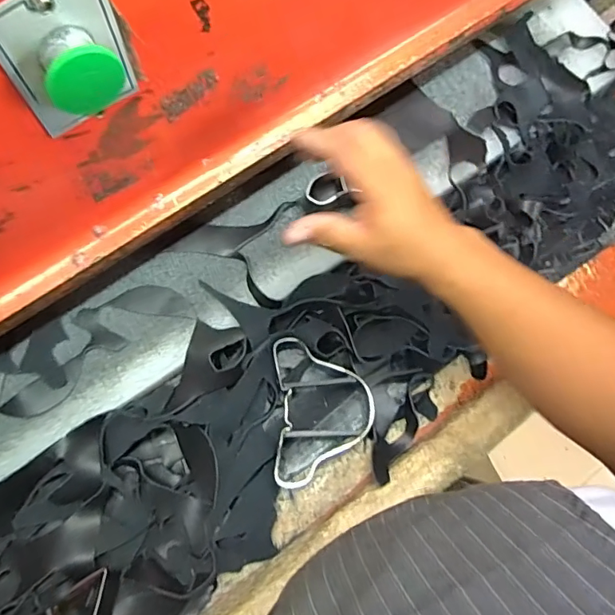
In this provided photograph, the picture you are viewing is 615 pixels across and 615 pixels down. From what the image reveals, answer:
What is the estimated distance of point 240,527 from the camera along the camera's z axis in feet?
1.429

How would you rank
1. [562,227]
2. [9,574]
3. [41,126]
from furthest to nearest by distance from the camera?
[562,227]
[9,574]
[41,126]

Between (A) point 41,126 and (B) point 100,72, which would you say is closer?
(B) point 100,72

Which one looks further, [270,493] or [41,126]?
[270,493]

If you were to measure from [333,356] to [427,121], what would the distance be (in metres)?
0.278

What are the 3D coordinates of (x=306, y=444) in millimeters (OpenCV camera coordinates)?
(-1, 130, 472)

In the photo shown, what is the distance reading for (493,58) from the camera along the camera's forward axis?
22.34 inches

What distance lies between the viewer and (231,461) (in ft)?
1.468

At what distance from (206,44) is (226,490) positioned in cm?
35.5

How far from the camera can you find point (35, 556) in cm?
43.1

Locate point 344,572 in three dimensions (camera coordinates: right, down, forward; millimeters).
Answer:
(21, 149, 280)

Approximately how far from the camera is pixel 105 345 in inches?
17.97

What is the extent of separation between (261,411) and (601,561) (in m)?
0.299

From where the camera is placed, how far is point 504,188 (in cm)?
56.0

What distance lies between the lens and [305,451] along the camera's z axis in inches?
18.49

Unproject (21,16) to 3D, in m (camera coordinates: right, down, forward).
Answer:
(-0.129, -0.131, 0.216)

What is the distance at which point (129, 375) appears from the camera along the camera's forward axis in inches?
17.80

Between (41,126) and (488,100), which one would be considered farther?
(488,100)

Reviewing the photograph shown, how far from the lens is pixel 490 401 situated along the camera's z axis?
1.546 feet

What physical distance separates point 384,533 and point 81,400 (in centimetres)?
29.4

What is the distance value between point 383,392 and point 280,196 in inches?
8.79

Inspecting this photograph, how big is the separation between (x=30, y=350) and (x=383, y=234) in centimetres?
33.5

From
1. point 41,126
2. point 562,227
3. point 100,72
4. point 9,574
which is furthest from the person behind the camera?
point 562,227
